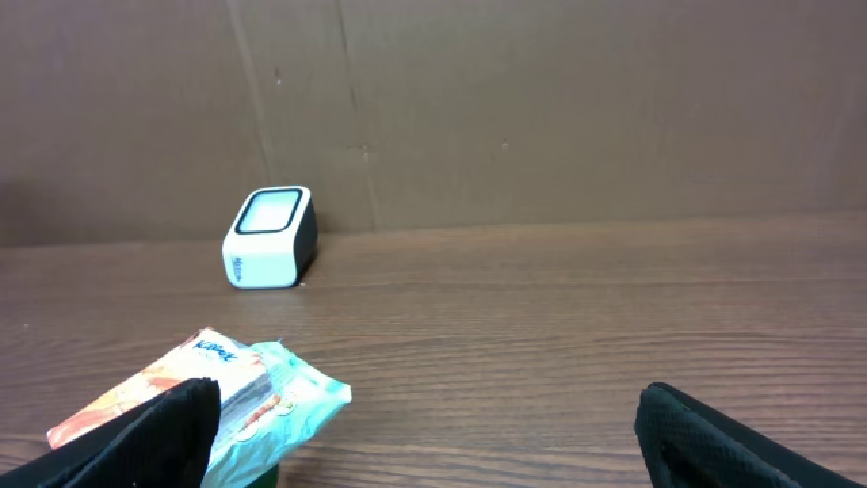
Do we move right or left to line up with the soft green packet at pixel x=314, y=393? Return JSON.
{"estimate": "left"}
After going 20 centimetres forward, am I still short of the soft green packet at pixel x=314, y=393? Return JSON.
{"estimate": false}
